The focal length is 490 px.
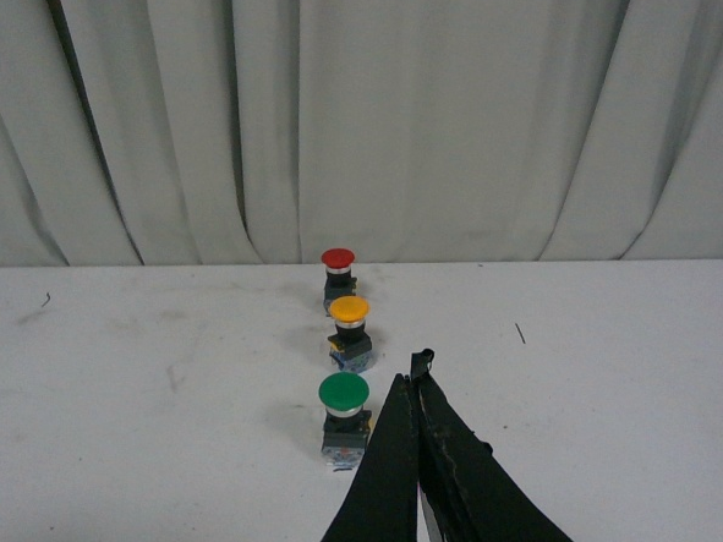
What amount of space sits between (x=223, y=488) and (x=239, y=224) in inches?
14.17

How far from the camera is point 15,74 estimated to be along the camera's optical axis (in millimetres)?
535

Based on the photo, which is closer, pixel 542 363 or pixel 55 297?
pixel 542 363

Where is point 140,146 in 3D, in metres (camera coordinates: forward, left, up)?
(0.585, 0.269, 0.152)

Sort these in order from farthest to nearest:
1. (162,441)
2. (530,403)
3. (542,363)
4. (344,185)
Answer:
1. (344,185)
2. (542,363)
3. (530,403)
4. (162,441)

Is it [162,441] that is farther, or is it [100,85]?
[100,85]

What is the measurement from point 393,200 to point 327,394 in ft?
1.07

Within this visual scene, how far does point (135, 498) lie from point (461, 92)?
50.8cm

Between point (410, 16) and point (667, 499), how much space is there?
49.3 centimetres

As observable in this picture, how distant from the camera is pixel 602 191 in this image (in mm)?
625

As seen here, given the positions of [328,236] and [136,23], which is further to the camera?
[328,236]

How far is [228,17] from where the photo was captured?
51.3 centimetres

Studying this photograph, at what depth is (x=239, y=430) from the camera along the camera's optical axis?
0.43 metres

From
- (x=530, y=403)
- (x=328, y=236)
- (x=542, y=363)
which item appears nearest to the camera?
(x=530, y=403)

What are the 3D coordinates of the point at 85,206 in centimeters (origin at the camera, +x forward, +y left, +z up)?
(63.3, 36.5, 8.6)

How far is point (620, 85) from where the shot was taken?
0.54 meters

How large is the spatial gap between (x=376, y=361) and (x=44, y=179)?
1.575 ft

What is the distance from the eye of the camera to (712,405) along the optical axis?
45.6cm

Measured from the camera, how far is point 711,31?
1.725ft

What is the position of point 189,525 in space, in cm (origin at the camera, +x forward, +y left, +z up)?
(35.5, 12.8, -18.9)

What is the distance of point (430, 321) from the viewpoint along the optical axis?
57.5 cm

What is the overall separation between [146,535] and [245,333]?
244 mm

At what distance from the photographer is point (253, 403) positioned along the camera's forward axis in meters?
0.46
